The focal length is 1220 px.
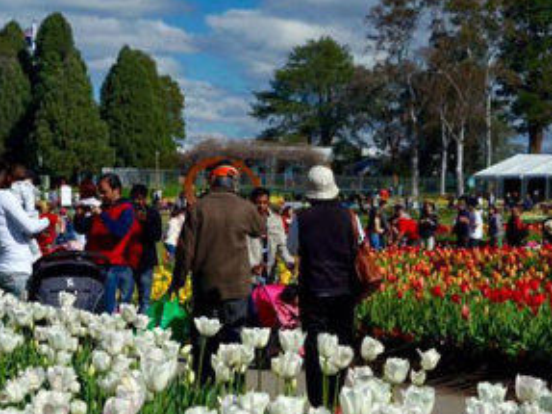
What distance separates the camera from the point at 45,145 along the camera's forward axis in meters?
70.6

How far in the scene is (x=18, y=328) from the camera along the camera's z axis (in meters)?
6.24

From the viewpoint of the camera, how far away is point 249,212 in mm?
7207

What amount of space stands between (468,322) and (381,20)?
160 ft

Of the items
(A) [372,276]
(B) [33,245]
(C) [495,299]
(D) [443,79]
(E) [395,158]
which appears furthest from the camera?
(E) [395,158]

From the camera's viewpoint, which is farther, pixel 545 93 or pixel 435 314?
pixel 545 93

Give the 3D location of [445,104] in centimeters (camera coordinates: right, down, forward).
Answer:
(821, -494, 5863)

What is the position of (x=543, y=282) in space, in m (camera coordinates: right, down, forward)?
(2.92, 0.82, 13.25)

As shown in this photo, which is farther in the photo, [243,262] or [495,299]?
[495,299]

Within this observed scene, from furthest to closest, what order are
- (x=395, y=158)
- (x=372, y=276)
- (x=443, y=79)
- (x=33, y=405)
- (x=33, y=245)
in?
1. (x=395, y=158)
2. (x=443, y=79)
3. (x=33, y=245)
4. (x=372, y=276)
5. (x=33, y=405)

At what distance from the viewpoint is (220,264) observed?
23.3 ft

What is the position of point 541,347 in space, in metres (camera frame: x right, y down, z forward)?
(1.90, 1.01, 8.69)

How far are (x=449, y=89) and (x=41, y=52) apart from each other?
3130 centimetres

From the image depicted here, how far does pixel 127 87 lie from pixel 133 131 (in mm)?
2972

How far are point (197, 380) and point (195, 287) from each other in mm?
1579

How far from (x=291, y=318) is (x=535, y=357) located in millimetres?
2267

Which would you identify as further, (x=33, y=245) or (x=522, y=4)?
(x=522, y=4)

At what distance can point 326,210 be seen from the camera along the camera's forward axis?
6.83 meters

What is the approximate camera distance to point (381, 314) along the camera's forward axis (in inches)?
413

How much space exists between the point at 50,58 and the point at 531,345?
6968cm

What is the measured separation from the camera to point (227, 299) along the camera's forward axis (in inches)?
281

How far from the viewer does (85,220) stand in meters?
14.4

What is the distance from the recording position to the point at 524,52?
65.7 meters
